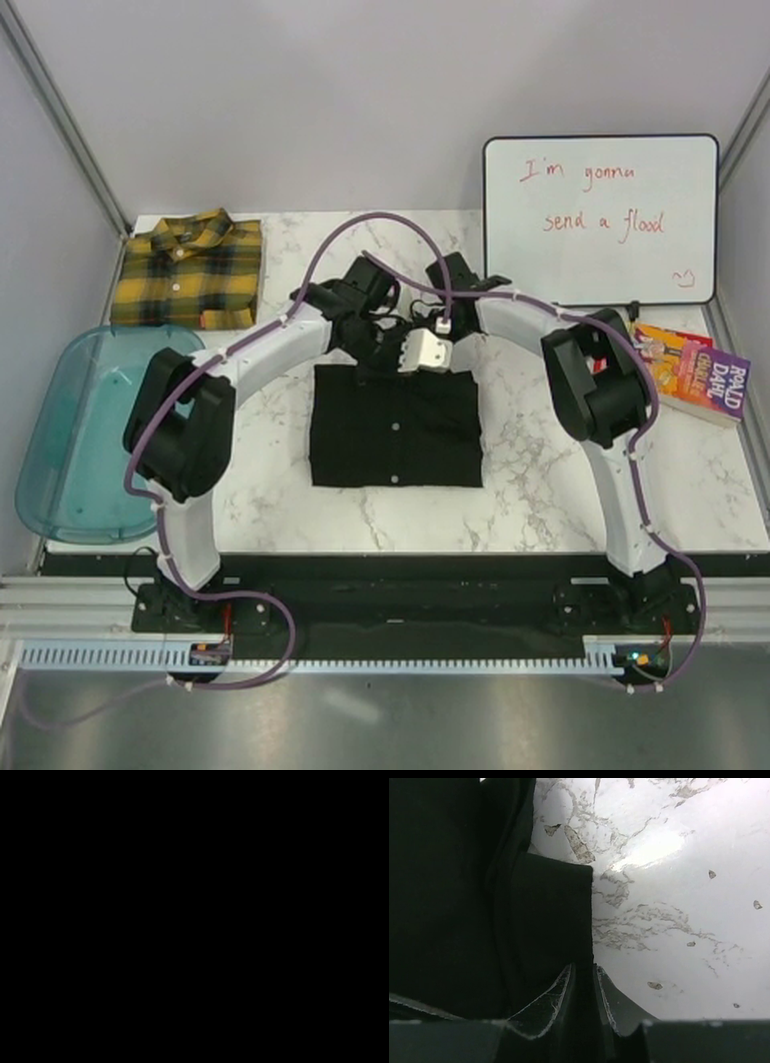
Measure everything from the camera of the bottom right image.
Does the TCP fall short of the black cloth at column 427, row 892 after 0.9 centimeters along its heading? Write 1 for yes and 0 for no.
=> 1
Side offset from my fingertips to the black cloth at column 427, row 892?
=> left: 7.6 centimeters
